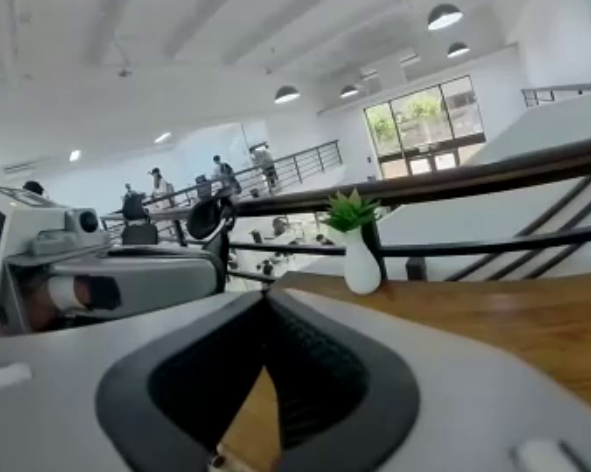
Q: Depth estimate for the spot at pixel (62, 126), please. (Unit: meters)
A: around 3.802 meters
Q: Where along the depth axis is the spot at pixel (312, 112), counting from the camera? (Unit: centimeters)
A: around 646.5 centimeters
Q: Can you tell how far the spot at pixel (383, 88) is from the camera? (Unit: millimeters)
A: around 6016 millimeters
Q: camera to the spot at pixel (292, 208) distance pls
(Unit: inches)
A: around 42.7 inches
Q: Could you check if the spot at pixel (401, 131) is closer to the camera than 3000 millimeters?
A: no
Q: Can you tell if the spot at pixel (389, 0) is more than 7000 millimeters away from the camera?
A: no
